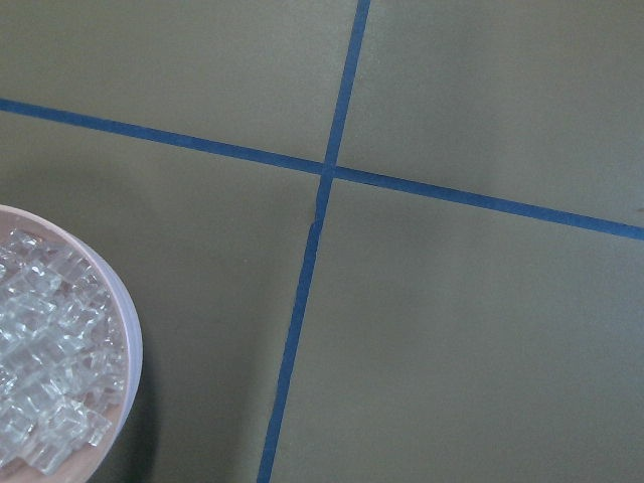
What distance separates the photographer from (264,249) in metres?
0.38

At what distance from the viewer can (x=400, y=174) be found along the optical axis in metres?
0.39

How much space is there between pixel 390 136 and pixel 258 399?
0.24 metres

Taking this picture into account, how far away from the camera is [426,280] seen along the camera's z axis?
381 mm

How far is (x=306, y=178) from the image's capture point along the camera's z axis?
0.39 m

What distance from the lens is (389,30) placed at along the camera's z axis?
0.39 m

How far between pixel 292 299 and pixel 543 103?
0.27 m

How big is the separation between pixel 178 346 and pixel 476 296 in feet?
0.81

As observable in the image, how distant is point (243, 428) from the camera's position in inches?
14.71

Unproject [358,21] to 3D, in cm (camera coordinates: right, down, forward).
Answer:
(3.0, -18.5, 39.4)

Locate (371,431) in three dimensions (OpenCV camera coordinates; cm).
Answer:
(3.9, 15.4, 37.4)

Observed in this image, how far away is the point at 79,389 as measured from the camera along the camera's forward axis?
324 mm

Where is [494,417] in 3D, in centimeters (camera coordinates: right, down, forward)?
(13.8, 14.3, 37.5)

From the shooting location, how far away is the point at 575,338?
37.9 cm

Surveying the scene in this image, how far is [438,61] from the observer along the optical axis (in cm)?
39.2

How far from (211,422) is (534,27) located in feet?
1.39

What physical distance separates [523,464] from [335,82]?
1.140 feet

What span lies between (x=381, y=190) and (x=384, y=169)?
0.70 inches
